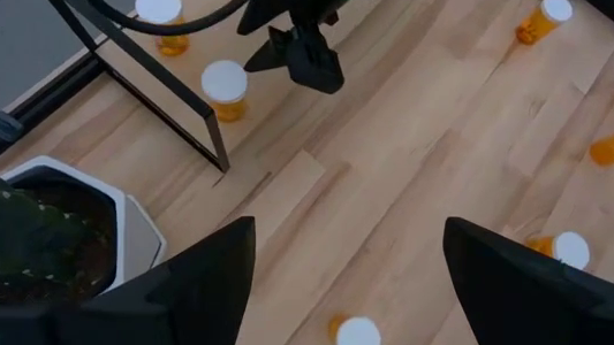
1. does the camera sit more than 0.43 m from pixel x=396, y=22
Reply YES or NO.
YES
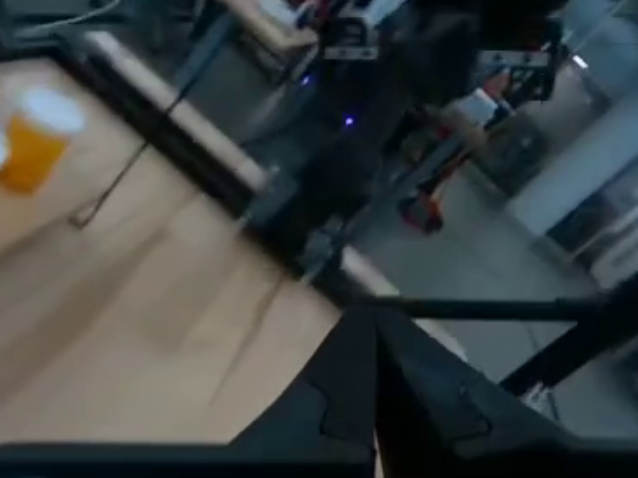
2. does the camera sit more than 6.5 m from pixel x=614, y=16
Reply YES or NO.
NO
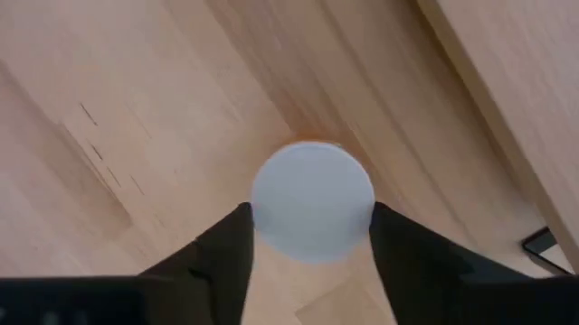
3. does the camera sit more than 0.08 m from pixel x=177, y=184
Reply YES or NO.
YES
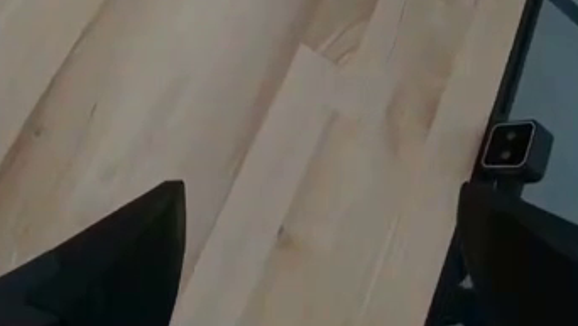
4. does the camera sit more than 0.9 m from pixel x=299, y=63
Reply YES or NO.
NO
